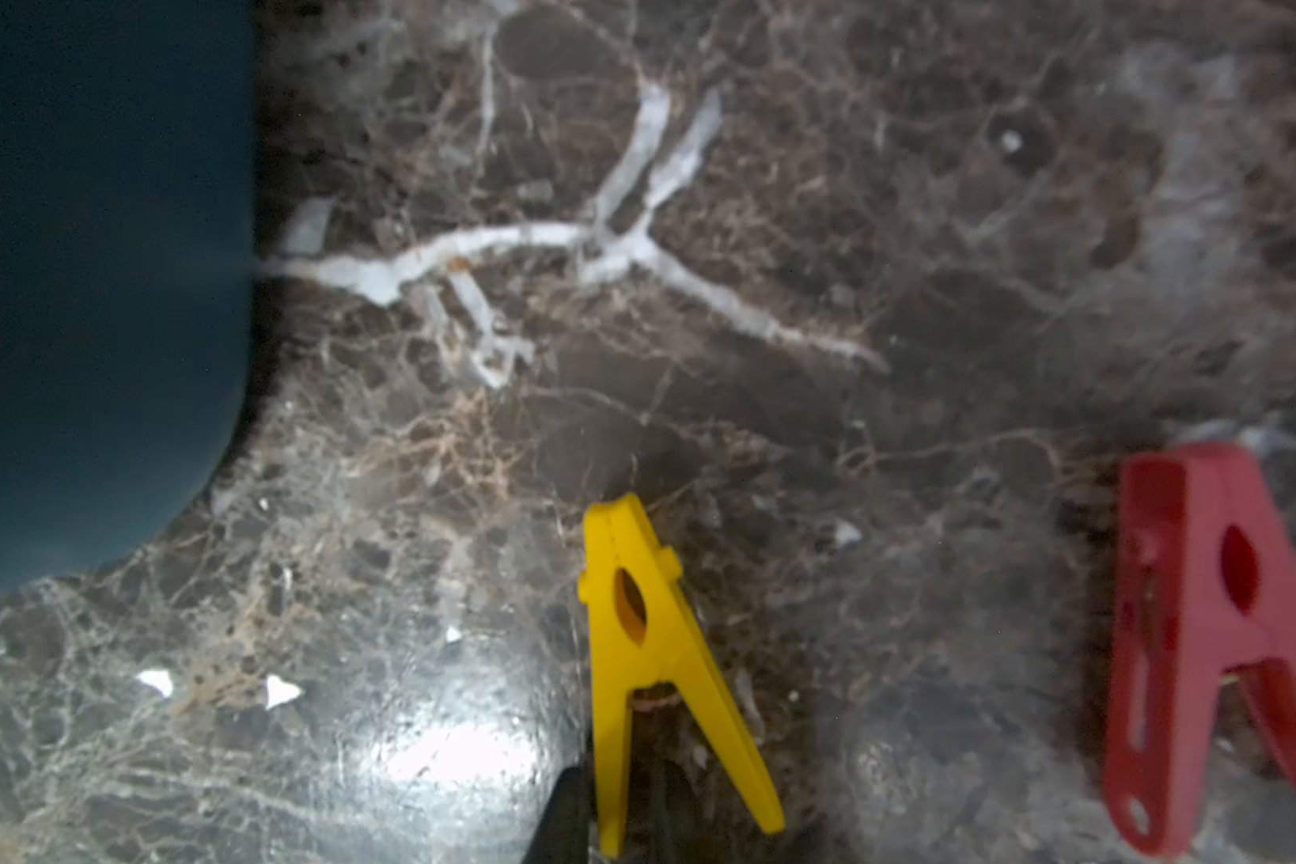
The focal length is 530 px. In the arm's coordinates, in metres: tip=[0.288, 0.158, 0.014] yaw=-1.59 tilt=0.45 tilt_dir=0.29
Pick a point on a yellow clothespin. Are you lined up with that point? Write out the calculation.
Yellow clothespin: pixel (646, 642)
Where the gripper would land: (618, 785)
Error right in the picture ≈ 0.005 m
Error up in the picture ≈ 0.028 m
Picture right, in the arm's axes = (cos(yaw), sin(yaw)) = (cos(-1.59), sin(-1.59)) = (-0.019, -1.000)
Picture up, in the arm's axes = (-sin(yaw), cos(yaw)) = (1.000, -0.019)
Move = error right × picture right + error up × picture up = 0.005 × (-0.019, -1.000) + 0.028 × (1.000, -0.019) = (0.028, -0.006) m
New position = tip + move = (0.288, 0.158) + (0.028, -0.006) = (0.316, 0.152) m
Length of the move = √(0.028² + (-0.006)²) = 0.029 m
Lined up (within 0.02 m)? 0.029 ≥ 0.02, so no
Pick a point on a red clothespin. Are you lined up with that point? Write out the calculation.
Red clothespin: pixel (1211, 635)
Where the gripper would land: (618, 785)
Error right in the picture ≈ 0.084 m
Error up in the picture ≈ 0.033 m
Picture right, in the arm's axes = (cos(yaw), sin(yaw)) = (cos(-1.59), sin(-1.59)) = (-0.019, -1.000)
Picture up, in the arm's axes = (-sin(yaw), cos(yaw)) = (1.000, -0.019)
Move = error right × picture right + error up × picture up = 0.084 × (-0.019, -1.000) + 0.033 × (1.000, -0.019) = (0.031, -0.085) m
New position = tip + move = (0.288, 0.158) + (0.031, -0.085) = (0.319, 0.073) m
Length of the move = √(0.031² + (-0.085)²) = 0.090 m
Lined up (within 0.02 m)? 0.090 ≥ 0.02, so no
